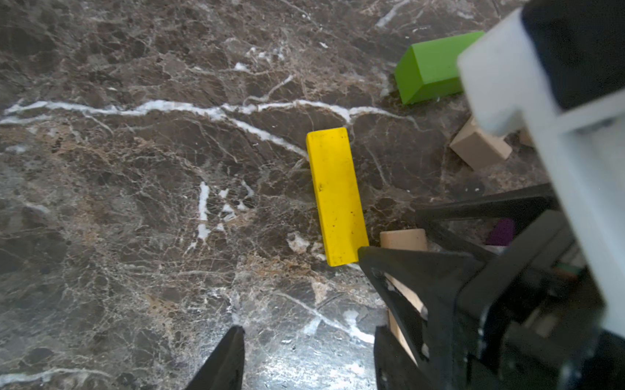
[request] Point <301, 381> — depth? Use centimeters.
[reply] Roughly 16.7 cm.
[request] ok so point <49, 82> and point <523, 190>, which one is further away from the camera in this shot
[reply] Point <49, 82>.
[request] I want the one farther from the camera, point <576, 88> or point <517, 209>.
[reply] Point <517, 209>.
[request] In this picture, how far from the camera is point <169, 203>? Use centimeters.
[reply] Roughly 17.3 cm.
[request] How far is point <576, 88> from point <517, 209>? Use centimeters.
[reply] Roughly 8.3 cm.
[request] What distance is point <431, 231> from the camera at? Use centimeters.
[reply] Roughly 17.8 cm.
